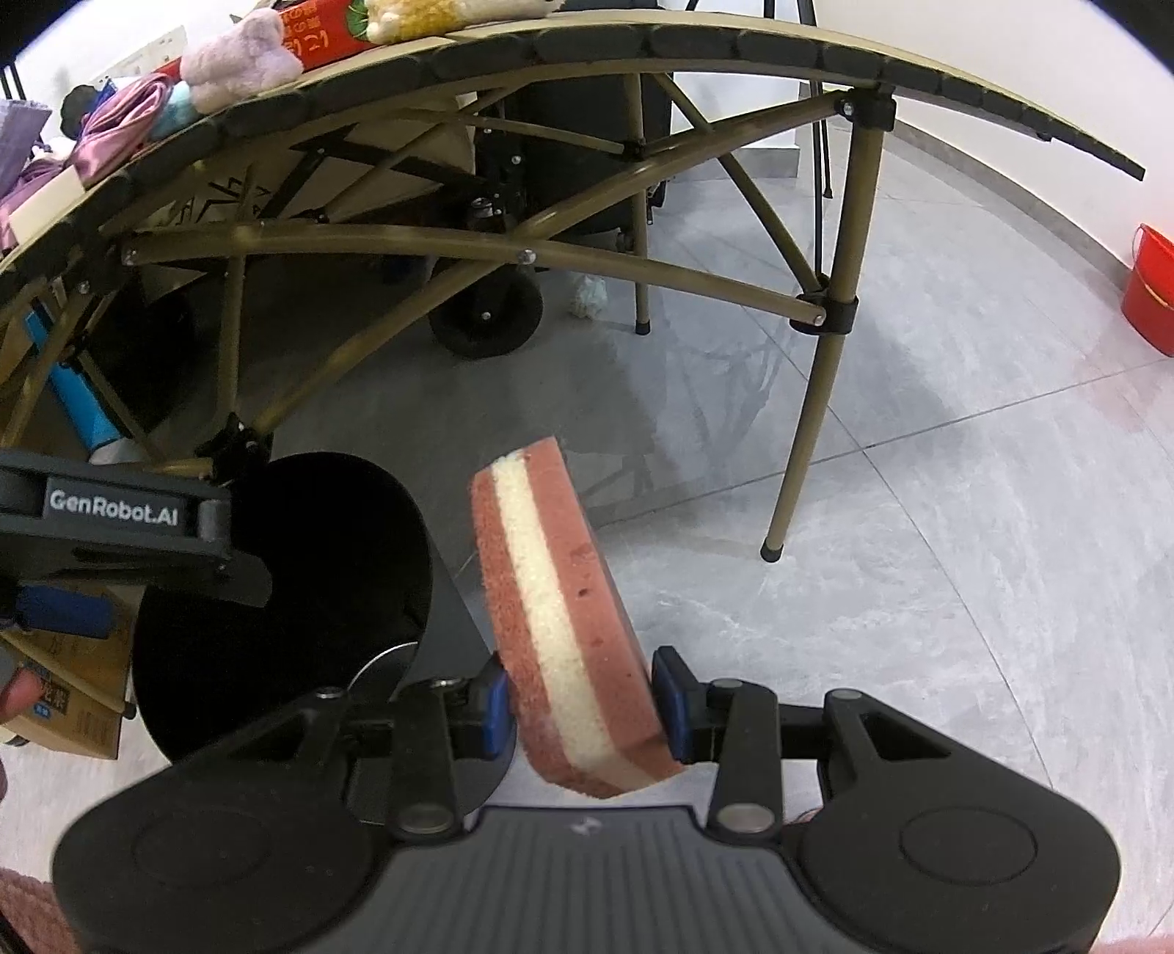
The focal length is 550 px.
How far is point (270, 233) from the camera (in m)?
0.184
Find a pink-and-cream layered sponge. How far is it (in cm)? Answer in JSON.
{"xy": [565, 616], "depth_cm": 12.4}
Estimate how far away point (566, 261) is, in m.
0.243
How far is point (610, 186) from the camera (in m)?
0.231
